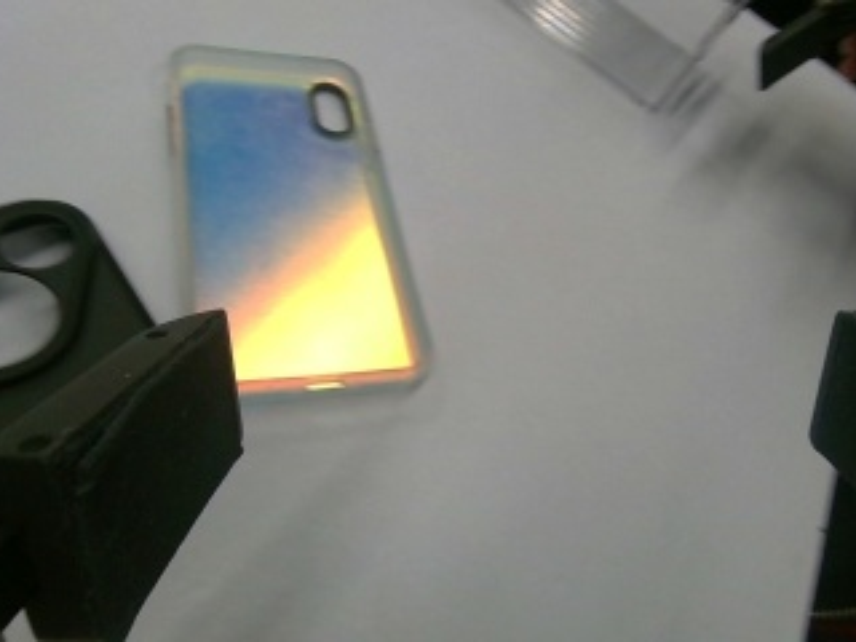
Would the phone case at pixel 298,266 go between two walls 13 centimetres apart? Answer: yes
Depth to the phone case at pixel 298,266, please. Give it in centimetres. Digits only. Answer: 20.0
